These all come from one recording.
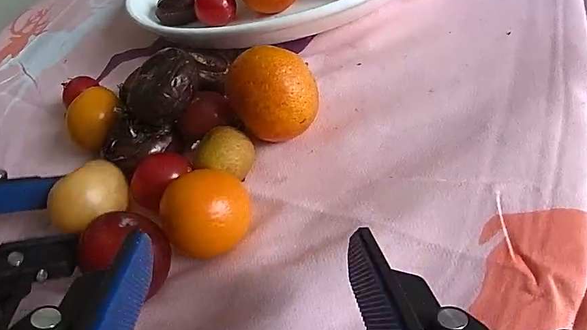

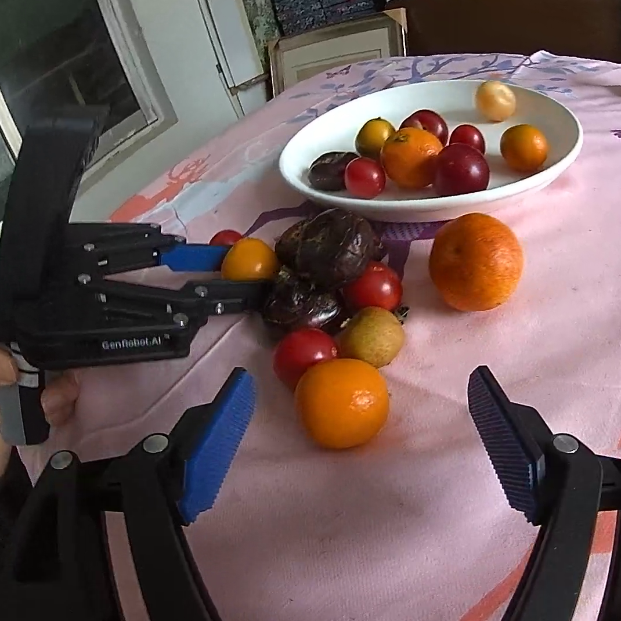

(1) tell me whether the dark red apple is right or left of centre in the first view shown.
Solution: left
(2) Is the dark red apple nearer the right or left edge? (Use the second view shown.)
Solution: right
